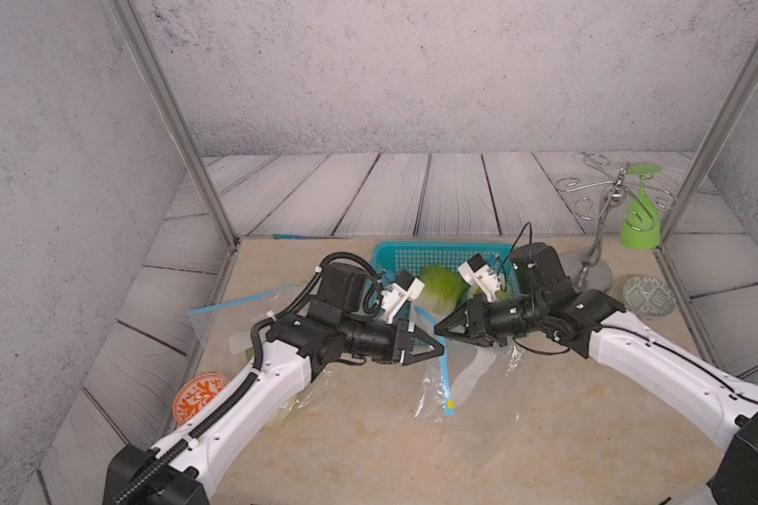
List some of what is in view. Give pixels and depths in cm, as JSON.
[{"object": "green plastic goblet", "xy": [642, 224], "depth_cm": 86.7}, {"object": "silver metal cup rack", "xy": [605, 179], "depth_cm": 93.1}]
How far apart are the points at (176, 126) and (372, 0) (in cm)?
50.0
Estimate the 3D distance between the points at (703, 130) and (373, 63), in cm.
74.9
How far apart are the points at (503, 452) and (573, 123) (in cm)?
71.7
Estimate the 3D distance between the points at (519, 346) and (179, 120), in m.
0.861
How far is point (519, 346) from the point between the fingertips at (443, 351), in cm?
12.3
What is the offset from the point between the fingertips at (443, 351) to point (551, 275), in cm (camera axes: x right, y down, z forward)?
14.3, -12.2, -10.4
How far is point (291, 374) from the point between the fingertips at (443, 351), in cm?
27.0
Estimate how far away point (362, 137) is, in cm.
105.2
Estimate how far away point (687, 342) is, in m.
1.040
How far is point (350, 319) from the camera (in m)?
0.664
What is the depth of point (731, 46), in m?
0.895
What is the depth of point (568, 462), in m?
0.856
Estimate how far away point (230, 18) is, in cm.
85.6
